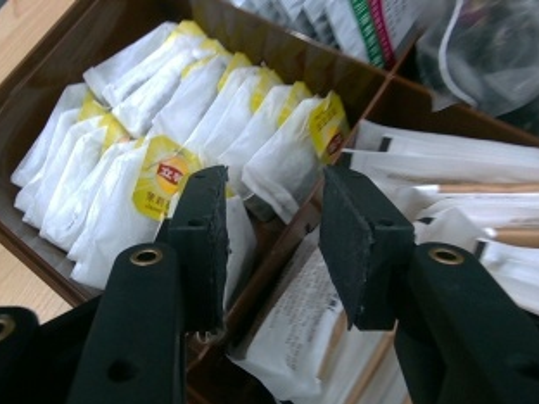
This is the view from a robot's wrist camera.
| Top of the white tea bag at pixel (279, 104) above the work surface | 3.7 centimetres |
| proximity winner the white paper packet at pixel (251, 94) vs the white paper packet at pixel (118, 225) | the white paper packet at pixel (118, 225) |
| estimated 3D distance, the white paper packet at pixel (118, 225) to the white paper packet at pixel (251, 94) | 7.9 centimetres |
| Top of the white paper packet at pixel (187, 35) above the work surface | 3.5 centimetres |
